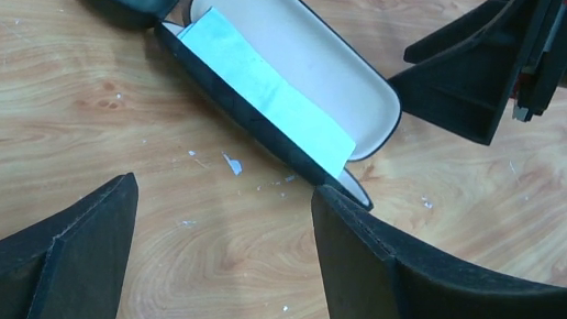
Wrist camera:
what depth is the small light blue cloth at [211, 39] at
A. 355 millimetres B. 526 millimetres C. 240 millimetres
C.
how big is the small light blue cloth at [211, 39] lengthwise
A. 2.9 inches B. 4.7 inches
B.
